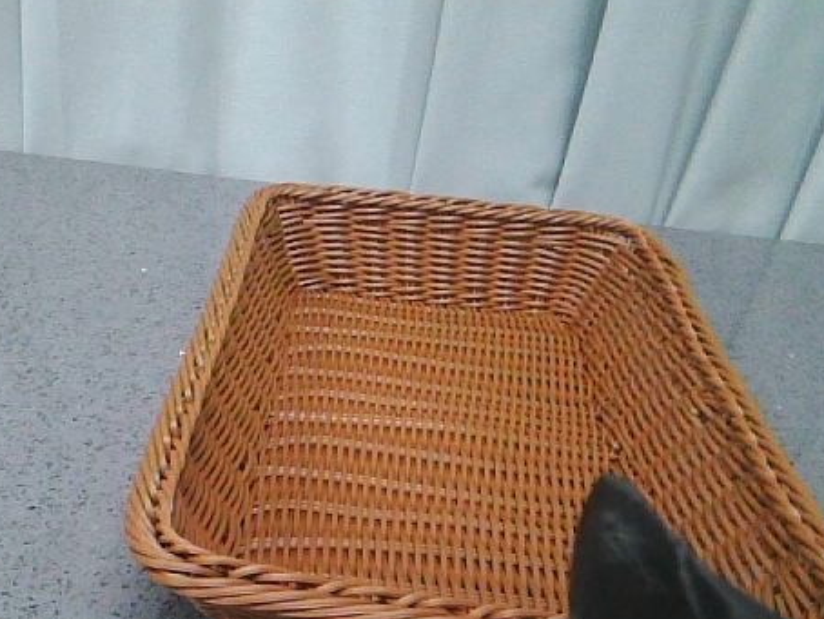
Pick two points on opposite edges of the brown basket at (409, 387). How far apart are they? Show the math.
Real size ≈ 24.0 cm
Edges: (164, 408), (796, 477)
Size in the image = √((796 − 164)² + (477 − 408)²) = 636 px
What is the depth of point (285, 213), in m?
0.54
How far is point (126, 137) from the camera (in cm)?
71.8
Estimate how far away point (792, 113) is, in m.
0.68
